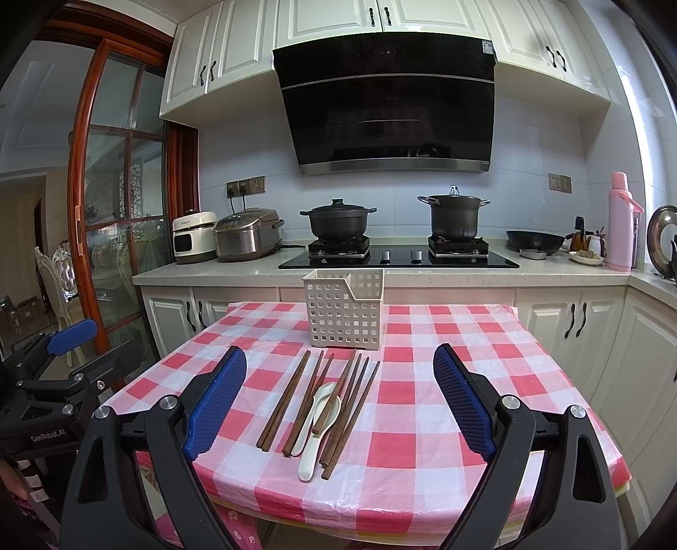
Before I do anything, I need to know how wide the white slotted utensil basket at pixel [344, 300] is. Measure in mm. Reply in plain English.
Around 141 millimeters, I'd say.

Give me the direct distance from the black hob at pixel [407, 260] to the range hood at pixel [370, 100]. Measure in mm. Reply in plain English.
About 681 millimeters, straight-line.

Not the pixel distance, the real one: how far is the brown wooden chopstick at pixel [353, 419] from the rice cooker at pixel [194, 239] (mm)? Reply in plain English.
1101 millimeters or so.

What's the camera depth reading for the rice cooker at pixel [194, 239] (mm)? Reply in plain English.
It's roughly 1077 millimeters from the lens.

